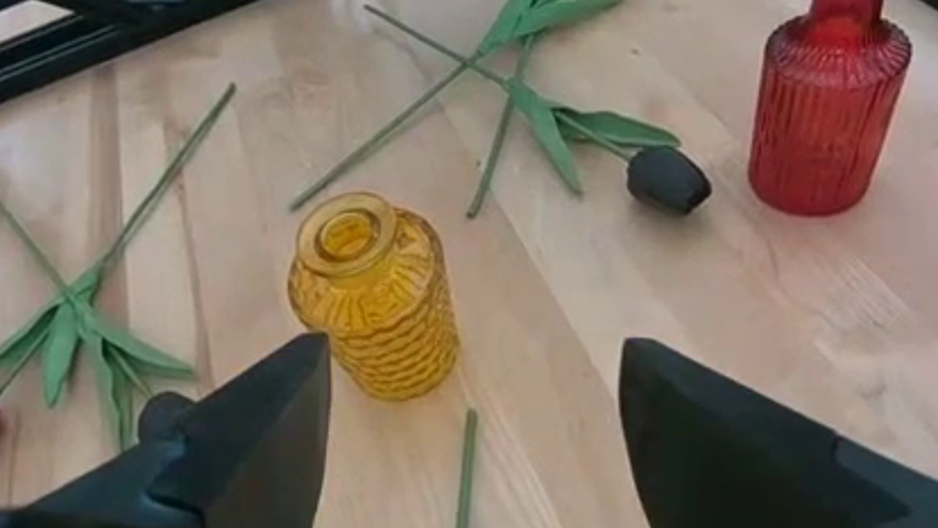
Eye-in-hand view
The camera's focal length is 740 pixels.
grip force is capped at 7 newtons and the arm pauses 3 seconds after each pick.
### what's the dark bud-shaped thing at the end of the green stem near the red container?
it looks like the bloom of an artificial black tulip.

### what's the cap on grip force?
the grip force is capped at 7 newtons.

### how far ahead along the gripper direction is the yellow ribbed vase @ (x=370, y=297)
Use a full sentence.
The approach-axis offset between the TCP and the yellow ribbed vase @ (x=370, y=297) is 18.3 cm.

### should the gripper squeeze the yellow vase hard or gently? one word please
gently

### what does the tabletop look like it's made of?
it looks like it's made of light-colored wood.

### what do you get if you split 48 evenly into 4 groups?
each group gets 12.

